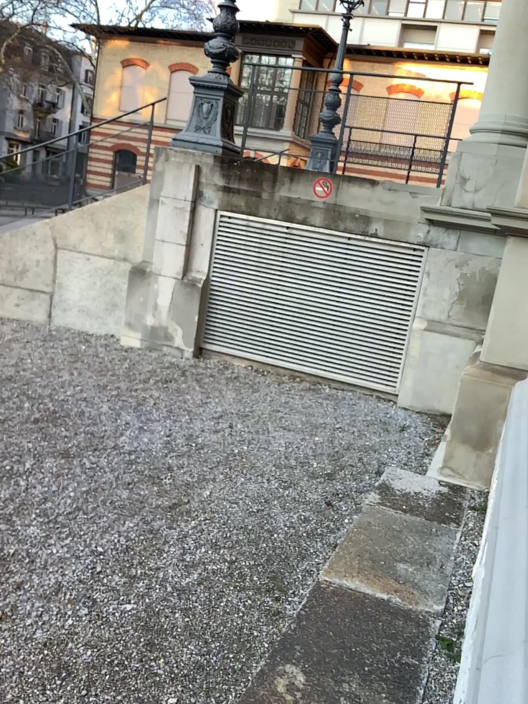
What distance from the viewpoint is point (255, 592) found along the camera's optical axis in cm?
317

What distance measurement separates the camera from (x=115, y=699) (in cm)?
239

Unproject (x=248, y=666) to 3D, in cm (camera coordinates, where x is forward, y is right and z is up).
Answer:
(265, -6, -119)

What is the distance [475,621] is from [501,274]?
136 inches

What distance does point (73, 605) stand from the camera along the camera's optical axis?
2.86 meters

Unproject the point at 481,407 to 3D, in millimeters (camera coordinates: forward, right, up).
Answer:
(4846, 1528, -390)

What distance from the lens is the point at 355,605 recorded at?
313cm

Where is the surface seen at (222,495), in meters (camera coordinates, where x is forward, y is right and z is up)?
(4.20, -0.25, -0.86)

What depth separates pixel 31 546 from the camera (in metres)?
3.27

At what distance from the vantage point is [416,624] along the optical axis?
304 centimetres

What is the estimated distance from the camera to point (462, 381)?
16.1 feet

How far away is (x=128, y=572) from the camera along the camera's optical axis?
10.4 ft

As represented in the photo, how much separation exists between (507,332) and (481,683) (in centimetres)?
360

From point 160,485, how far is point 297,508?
2.72ft

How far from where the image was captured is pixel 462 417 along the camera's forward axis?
16.1ft
